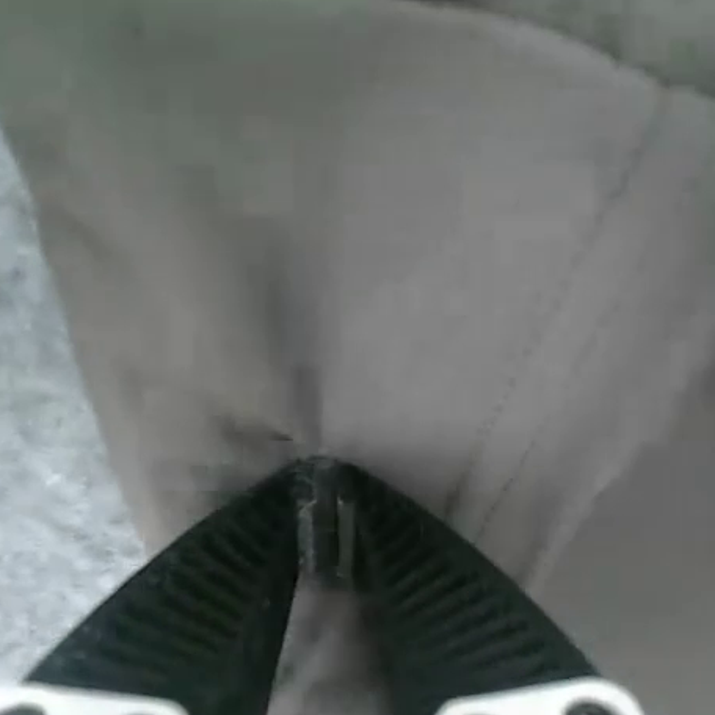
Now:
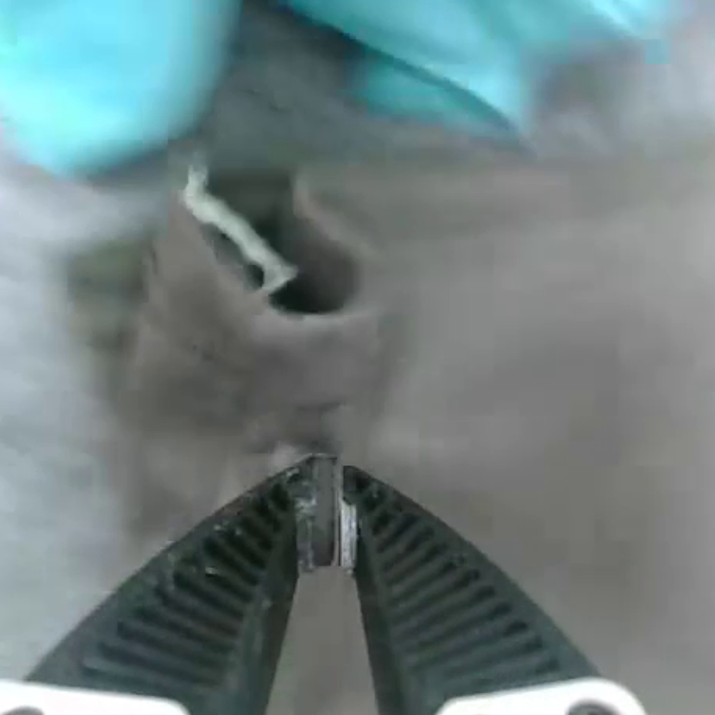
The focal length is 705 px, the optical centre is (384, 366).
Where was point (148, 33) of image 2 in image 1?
out of view
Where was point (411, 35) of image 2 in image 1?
out of view
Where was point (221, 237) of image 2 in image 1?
moved
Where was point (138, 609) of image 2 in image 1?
on the gripper
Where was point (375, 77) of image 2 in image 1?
out of view
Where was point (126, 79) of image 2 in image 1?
out of view
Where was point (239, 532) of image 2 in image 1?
on the gripper
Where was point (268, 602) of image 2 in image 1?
on the gripper
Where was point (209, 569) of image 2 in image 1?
on the gripper
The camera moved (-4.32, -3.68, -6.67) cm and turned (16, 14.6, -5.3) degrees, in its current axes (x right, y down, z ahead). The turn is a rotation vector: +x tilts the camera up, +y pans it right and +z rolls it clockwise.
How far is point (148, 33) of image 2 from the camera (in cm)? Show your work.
Match in image 1: out of view, so can't triangulate
Depth by eye ≈ 11.5 cm
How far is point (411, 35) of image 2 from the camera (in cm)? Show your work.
Match in image 1: out of view, so can't triangulate
Depth by eye ≈ 12.3 cm
